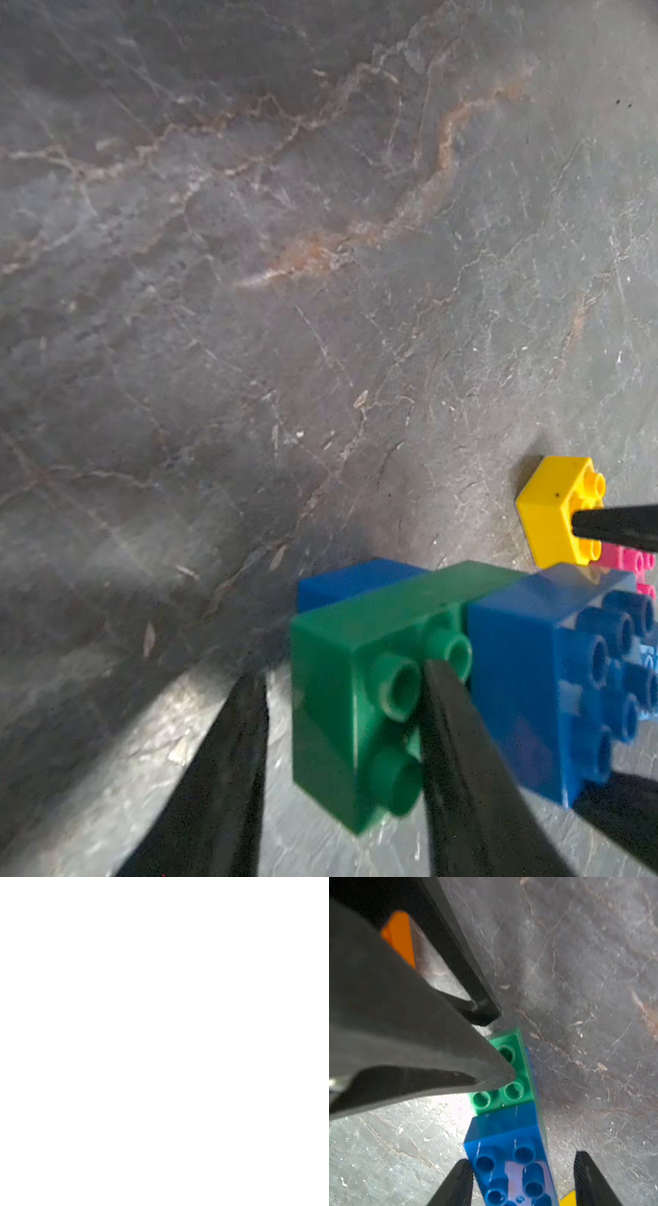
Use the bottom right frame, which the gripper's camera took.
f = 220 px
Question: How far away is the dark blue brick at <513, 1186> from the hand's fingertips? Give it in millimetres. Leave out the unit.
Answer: 5

